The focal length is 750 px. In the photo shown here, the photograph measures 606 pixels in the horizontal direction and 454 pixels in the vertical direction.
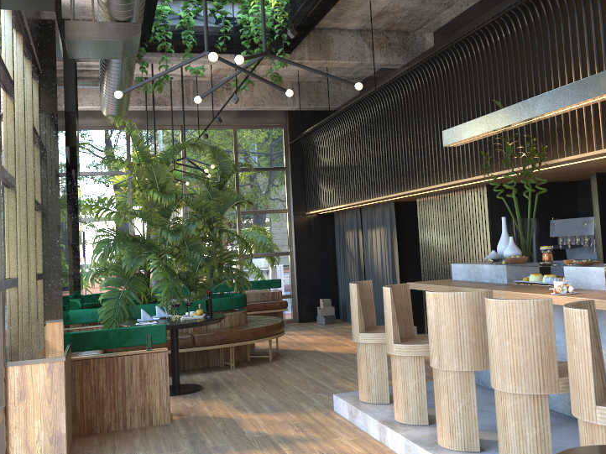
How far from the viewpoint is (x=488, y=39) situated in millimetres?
7139

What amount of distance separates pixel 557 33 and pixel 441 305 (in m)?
2.86

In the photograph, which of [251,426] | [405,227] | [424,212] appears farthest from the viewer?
[405,227]

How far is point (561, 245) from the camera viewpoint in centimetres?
801

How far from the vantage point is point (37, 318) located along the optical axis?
17.8 ft

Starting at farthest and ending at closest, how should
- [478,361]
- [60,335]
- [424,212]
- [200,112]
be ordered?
[200,112] > [424,212] > [60,335] > [478,361]

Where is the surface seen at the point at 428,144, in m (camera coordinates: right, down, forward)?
(1.50, -0.98, 8.79)

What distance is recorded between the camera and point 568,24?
598 cm

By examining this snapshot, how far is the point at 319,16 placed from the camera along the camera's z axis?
27.5ft

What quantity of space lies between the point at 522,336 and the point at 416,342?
1622 mm

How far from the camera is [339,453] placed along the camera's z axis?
5300 mm

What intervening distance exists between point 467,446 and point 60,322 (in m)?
2.94

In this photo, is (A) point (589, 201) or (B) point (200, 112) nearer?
(A) point (589, 201)

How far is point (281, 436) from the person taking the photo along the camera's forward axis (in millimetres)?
5887

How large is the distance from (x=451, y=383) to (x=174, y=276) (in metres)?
5.71

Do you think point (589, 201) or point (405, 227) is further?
point (405, 227)

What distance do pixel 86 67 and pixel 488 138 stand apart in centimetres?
718

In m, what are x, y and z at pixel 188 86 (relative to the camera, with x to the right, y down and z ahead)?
(-2.01, -2.46, 13.12)

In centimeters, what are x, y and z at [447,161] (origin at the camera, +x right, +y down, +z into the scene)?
(163, -74, 829)

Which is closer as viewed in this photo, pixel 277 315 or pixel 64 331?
pixel 64 331

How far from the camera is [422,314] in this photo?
1145 centimetres

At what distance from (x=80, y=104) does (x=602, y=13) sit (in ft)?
30.7

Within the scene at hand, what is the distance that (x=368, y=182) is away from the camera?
10.8m
